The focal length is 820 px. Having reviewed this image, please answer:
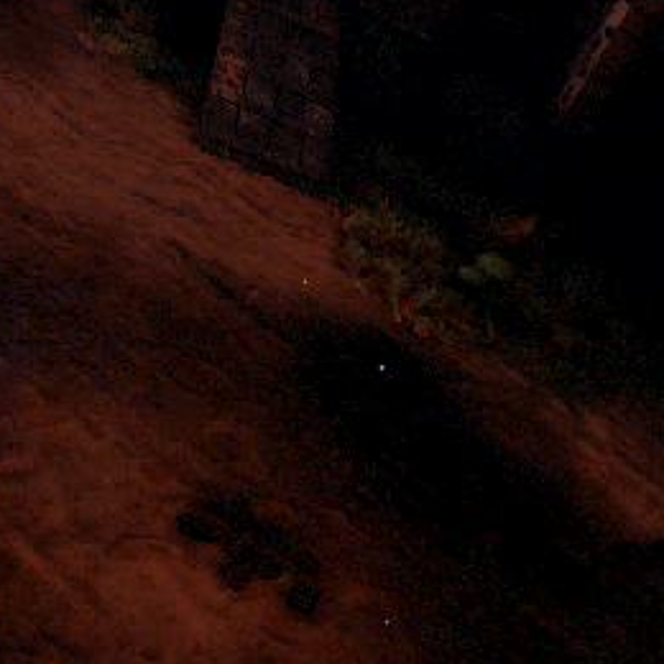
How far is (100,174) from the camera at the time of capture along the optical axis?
17.4ft

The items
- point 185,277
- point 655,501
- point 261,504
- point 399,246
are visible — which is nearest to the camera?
point 261,504

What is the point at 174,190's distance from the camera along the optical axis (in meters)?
5.62

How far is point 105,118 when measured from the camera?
20.1 ft

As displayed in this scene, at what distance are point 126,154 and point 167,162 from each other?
1.14 feet

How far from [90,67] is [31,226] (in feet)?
9.85

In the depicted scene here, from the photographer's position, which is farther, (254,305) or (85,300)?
(254,305)

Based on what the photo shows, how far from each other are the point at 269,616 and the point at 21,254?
2.33 metres

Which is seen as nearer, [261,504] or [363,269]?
[261,504]

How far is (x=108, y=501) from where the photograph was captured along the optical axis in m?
2.92

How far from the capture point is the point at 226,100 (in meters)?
6.86

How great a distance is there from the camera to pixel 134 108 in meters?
6.59

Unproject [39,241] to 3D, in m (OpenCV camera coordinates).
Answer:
(-1.54, -0.45, 4.25)

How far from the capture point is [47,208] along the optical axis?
4.59 meters

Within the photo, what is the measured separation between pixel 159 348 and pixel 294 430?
769 mm

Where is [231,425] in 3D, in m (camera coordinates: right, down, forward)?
(-0.47, 0.44, 3.66)

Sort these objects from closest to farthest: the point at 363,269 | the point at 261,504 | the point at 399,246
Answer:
the point at 261,504 → the point at 363,269 → the point at 399,246

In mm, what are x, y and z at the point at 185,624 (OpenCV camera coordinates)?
(-501, 987, 2596)

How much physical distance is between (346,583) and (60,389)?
1430mm

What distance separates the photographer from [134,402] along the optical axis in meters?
3.49

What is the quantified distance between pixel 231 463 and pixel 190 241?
1.96m

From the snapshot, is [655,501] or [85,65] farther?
[85,65]

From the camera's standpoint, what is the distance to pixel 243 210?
583 centimetres
